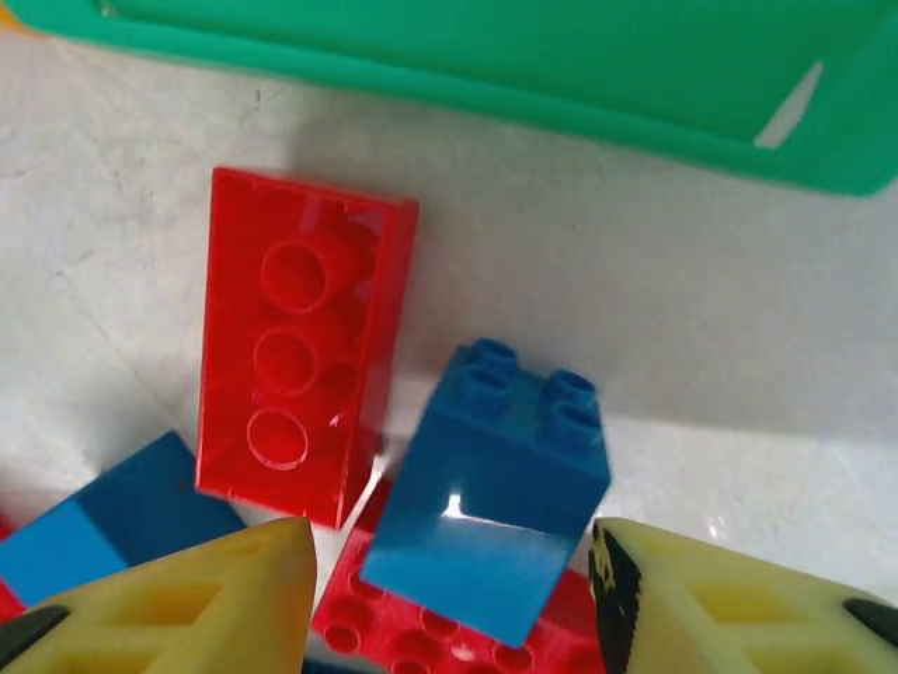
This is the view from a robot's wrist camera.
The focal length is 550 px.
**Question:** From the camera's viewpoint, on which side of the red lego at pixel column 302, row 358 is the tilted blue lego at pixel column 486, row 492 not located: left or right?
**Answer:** Left.

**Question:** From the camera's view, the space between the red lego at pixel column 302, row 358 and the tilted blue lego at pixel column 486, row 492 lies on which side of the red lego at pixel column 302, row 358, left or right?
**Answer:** Right.

